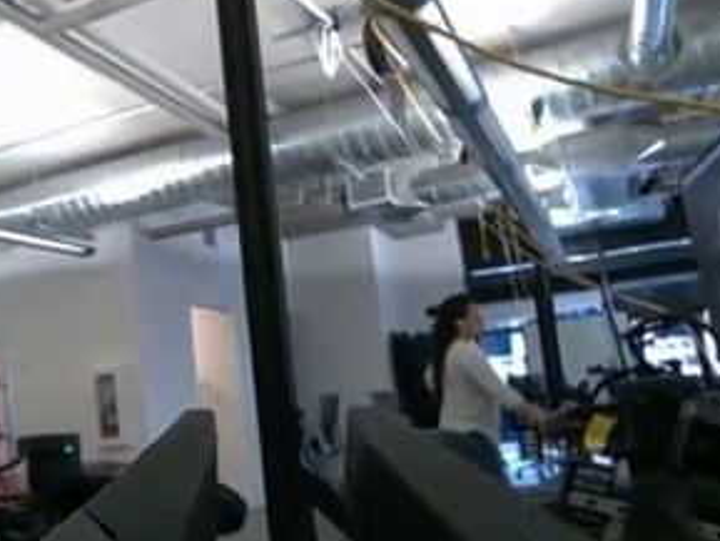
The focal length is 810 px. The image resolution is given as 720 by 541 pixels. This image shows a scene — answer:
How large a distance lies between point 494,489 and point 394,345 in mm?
5533

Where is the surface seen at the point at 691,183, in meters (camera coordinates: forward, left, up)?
(1.625, -0.598, 0.158)

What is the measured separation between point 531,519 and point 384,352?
550.7 centimetres

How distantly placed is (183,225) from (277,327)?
4.970 metres

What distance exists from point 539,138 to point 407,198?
3.262ft

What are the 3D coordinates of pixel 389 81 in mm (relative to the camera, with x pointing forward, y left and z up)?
(4547, -140, 1030)

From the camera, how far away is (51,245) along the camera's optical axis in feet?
17.348

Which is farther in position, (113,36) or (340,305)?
(340,305)

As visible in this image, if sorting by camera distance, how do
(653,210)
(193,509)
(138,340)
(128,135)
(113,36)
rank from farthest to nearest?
(653,210)
(138,340)
(128,135)
(113,36)
(193,509)

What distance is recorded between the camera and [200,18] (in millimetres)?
3752

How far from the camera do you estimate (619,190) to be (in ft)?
18.523

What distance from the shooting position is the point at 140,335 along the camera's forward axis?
5286 mm

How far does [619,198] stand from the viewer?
5664mm

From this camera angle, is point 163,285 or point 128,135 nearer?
point 128,135

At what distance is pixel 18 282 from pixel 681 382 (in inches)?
205.82

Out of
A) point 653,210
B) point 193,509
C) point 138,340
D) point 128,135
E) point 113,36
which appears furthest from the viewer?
point 653,210

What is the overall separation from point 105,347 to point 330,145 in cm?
199.5

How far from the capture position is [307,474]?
80.2 centimetres

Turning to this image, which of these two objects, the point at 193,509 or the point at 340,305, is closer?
the point at 193,509

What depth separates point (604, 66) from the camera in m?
4.308

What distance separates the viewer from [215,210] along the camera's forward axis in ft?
18.246

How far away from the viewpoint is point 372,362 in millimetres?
5526

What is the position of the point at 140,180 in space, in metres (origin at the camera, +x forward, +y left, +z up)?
(4.759, 1.329, 0.544)
